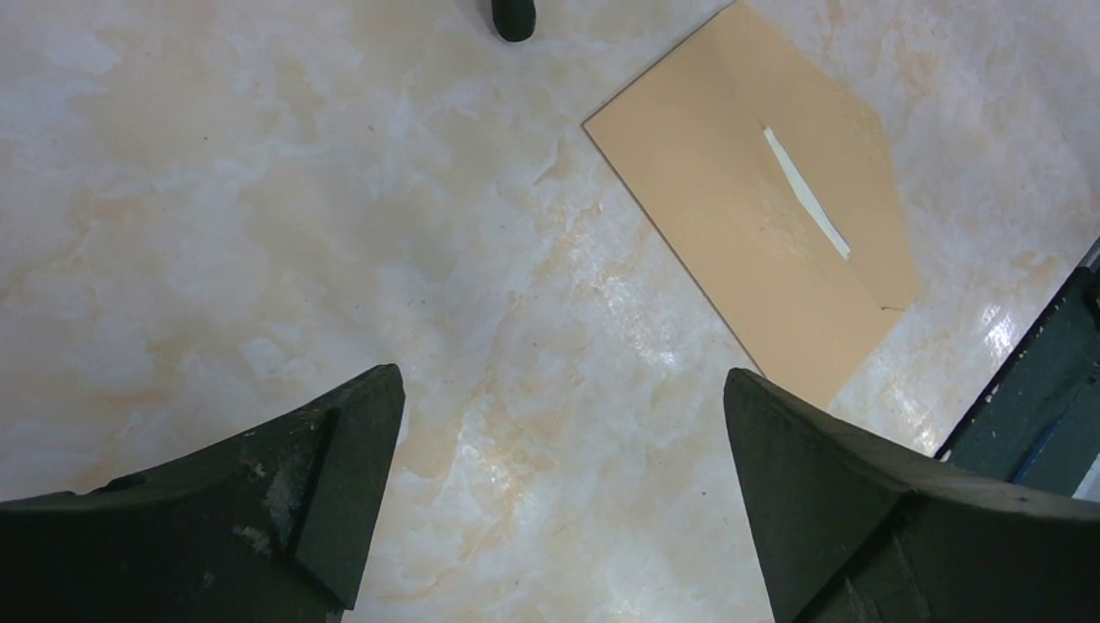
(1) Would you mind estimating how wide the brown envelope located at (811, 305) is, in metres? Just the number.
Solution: 0.219
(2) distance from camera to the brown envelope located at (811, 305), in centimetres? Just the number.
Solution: 33.6
